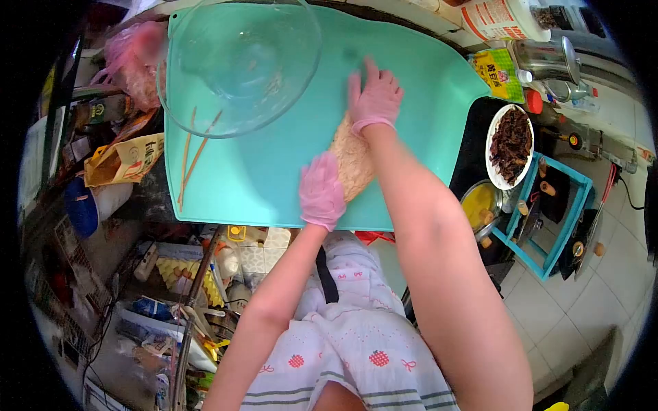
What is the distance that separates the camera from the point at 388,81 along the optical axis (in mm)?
332

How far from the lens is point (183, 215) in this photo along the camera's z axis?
1.313 feet

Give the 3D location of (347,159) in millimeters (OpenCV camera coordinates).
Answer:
(12, -108, 410)

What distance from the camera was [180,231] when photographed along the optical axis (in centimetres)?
82.3

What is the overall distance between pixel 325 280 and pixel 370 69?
44.3cm

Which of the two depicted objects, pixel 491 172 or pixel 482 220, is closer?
pixel 491 172

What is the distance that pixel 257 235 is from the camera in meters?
1.079

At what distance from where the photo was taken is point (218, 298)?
811 mm

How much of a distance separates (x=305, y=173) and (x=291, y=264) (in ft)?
0.581

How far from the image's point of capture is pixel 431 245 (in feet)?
0.700

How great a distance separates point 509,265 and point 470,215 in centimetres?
46.8

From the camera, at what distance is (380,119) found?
0.350 m

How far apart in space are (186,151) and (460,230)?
0.504 m

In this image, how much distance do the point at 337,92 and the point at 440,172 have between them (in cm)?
30.9

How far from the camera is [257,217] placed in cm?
44.2

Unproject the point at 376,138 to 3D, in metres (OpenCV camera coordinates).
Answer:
(0.060, -0.128, 0.342)

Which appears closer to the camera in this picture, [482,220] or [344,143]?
[344,143]

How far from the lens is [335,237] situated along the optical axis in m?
0.686

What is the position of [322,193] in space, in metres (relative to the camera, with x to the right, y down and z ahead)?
(-0.036, -0.038, 0.399)

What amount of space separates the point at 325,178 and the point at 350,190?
59mm
